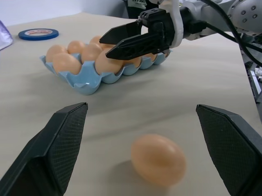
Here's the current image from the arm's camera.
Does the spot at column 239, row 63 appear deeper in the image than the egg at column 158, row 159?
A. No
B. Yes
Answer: B
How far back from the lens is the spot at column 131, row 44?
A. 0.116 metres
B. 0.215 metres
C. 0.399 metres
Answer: B
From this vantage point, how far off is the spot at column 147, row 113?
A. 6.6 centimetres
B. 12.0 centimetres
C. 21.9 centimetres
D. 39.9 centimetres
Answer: C
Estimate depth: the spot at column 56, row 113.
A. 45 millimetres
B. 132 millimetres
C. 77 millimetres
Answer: C
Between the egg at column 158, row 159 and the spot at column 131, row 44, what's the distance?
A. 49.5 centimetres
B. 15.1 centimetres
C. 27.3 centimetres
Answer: B
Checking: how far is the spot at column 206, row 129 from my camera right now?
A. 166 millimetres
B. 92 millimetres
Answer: B
